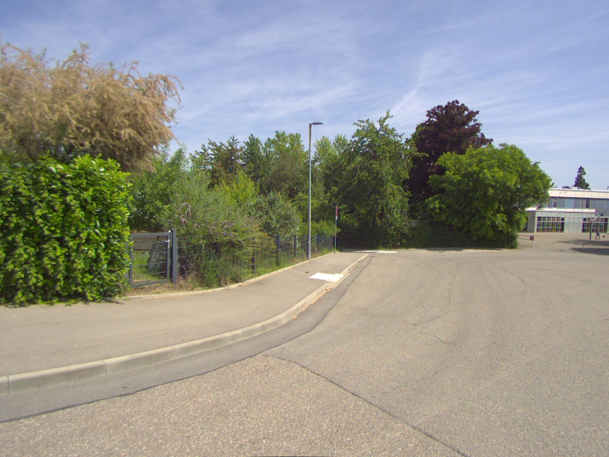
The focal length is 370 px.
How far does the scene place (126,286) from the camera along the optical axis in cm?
634

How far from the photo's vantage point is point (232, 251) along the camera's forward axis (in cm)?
957

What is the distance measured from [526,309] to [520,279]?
15.9 feet

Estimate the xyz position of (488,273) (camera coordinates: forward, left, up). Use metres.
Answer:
(13.30, -6.43, -1.52)

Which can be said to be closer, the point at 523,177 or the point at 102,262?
the point at 102,262

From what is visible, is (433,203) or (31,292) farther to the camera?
(433,203)

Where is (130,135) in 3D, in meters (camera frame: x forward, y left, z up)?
(6.80, 3.20, 1.64)

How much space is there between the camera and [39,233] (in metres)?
5.75

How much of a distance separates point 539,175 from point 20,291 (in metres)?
38.3

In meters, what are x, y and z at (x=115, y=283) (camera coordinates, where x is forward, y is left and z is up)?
(6.70, 3.45, -0.96)

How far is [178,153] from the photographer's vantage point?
1391cm

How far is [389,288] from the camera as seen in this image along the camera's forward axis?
10.0 metres

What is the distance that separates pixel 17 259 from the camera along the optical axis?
5.38m

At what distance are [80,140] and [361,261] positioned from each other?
43.9 feet

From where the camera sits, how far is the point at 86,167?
19.5ft

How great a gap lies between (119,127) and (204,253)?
3434 millimetres

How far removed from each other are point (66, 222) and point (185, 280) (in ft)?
9.36

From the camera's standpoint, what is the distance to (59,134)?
6104mm

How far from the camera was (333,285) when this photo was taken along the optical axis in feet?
35.1

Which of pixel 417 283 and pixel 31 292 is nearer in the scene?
pixel 31 292

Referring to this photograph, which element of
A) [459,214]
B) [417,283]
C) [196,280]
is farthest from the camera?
[459,214]

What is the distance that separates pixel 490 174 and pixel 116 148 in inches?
1220

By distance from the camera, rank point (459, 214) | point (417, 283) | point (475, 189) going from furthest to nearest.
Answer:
point (459, 214) > point (475, 189) > point (417, 283)
